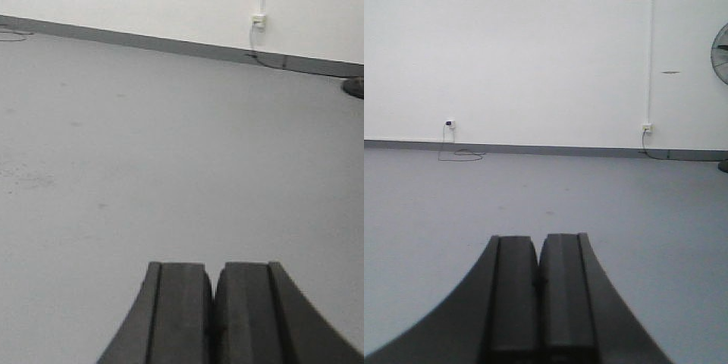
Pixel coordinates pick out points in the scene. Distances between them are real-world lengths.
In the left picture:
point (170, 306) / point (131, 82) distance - 2.97 m
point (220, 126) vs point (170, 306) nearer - point (170, 306)
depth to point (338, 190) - 2.01 m
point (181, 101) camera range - 2.79 m
